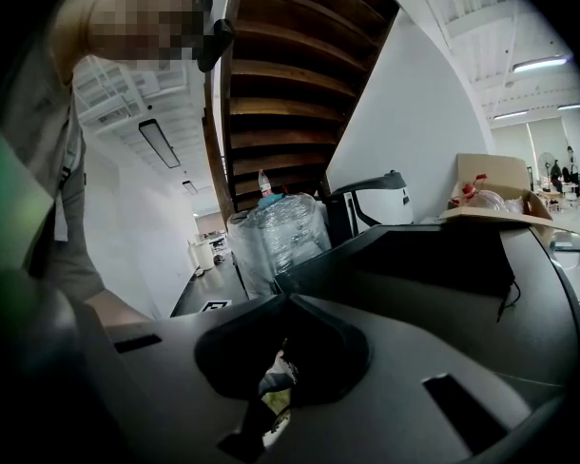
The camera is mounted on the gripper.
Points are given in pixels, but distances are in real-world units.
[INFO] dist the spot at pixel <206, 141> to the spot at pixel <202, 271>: 3.5 metres
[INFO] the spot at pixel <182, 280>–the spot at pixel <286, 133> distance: 3.2 metres
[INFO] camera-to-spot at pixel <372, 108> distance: 1.0 metres
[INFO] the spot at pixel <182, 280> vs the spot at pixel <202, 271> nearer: the spot at pixel <182, 280>
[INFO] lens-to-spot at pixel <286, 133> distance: 1.2 metres
